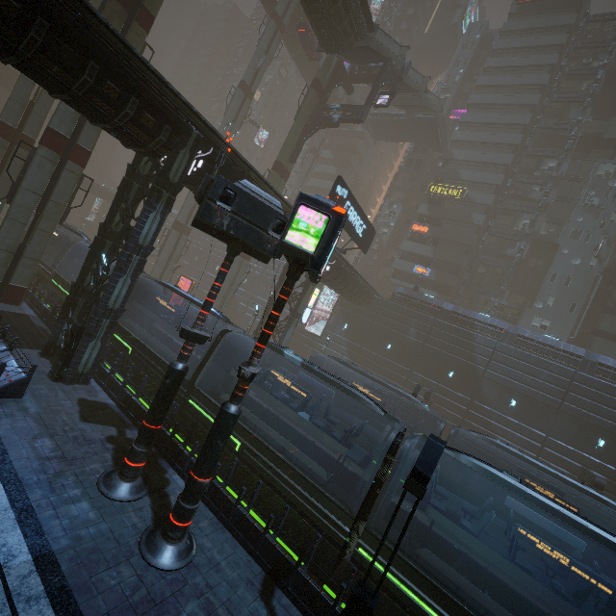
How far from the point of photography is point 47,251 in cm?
2672

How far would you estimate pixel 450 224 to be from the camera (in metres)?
43.4

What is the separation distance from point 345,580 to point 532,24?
67.4 m

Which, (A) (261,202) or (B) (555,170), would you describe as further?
(B) (555,170)

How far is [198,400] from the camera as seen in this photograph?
42.1 ft

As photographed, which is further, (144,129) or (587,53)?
(587,53)

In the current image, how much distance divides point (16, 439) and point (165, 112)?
39.0ft

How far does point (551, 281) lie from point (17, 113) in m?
55.5

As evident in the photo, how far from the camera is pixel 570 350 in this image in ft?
88.1

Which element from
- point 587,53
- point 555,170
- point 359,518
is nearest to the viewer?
point 359,518

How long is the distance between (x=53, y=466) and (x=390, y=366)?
2929cm

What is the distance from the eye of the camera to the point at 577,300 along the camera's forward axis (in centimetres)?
3694

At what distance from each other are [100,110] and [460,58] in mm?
60655

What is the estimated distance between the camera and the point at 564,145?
42688mm

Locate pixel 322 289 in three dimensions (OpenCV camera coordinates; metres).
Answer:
(1.87, -2.36, 38.66)

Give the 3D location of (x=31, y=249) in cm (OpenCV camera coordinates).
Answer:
(-1613, -339, 1795)

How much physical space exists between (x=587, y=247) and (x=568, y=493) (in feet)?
95.4

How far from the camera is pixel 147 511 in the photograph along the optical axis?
8625mm

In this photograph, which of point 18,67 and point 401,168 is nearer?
point 18,67

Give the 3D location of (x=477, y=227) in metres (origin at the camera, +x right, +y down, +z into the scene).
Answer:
(23.15, -10.95, 41.97)

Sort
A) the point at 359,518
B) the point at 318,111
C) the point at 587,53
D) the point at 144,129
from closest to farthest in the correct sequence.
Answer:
the point at 359,518 → the point at 144,129 → the point at 318,111 → the point at 587,53

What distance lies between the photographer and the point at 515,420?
27.4m

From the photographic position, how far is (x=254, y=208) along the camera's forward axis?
881cm
